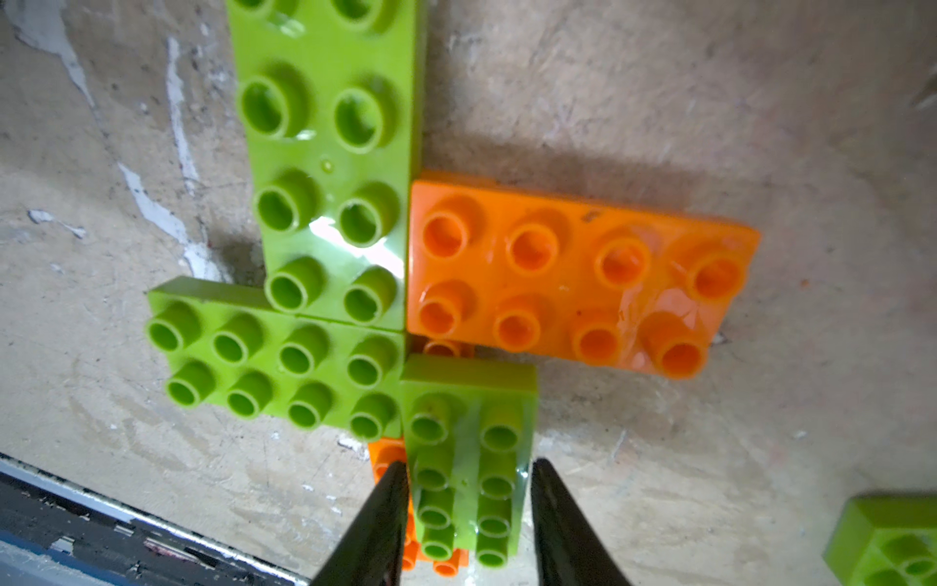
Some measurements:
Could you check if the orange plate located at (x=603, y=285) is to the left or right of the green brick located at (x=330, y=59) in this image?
right
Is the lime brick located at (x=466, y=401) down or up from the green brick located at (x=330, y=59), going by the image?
down
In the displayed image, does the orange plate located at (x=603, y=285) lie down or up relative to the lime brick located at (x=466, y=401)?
up
